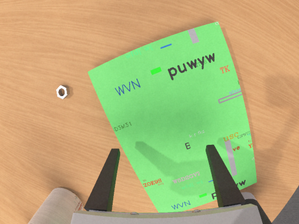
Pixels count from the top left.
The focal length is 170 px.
To be in line with the nut seen at (60,93), the fingertips should slide 10.8 cm to the left.
The along-axis distance from the fingertips to the nut seen at (60,93) works out to 5.0 cm.
